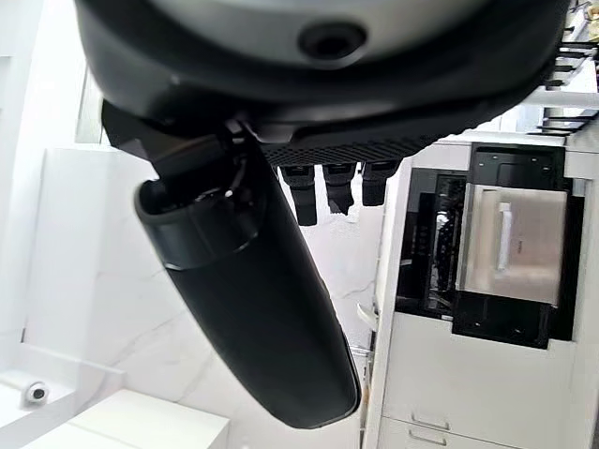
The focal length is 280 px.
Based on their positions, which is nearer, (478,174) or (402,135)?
(402,135)

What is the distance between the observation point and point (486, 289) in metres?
0.767

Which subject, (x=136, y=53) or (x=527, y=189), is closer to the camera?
(x=136, y=53)

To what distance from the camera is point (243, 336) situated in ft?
0.230

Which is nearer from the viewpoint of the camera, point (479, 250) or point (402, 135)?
point (402, 135)

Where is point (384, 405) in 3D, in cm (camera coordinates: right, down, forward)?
(31.4, 66.4, 102.5)

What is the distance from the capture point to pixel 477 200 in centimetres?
79.6

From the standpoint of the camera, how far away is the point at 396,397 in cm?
101.9

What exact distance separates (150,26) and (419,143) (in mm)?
68

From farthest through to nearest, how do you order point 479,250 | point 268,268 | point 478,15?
point 479,250
point 268,268
point 478,15

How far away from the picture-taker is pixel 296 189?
16.5 cm

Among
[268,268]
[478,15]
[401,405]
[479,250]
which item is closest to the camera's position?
[478,15]

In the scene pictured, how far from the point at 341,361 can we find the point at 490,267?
855mm

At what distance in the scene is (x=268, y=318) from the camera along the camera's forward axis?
0.068 meters

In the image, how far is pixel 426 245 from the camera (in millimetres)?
1059

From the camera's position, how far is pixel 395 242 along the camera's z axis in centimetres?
105.0

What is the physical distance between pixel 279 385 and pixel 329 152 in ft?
0.232

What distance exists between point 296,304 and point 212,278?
0.021m

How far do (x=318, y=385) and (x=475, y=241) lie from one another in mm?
851

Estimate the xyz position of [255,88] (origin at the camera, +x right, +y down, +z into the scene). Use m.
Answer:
(-0.008, -0.023, 0.050)

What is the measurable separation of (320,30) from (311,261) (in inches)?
2.03

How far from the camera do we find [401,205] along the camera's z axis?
1062 mm

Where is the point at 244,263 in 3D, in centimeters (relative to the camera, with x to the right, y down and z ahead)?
(-1.2, 0.9, 6.2)
